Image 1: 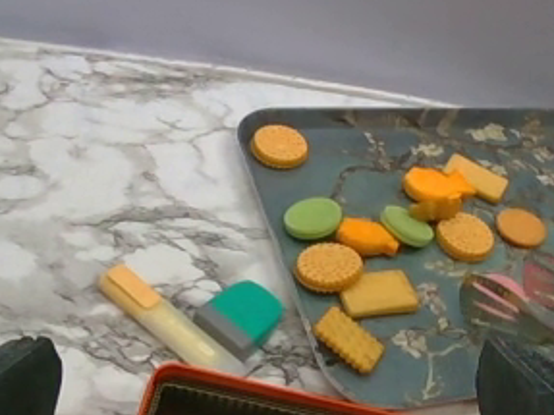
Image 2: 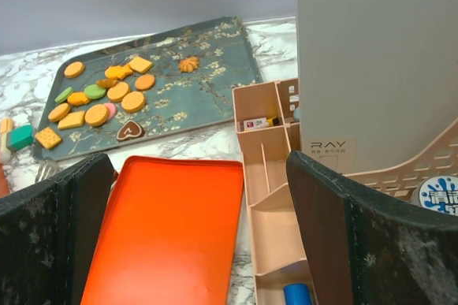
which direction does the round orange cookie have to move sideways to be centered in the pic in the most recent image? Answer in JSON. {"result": "right"}
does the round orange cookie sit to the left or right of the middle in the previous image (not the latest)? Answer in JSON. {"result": "right"}
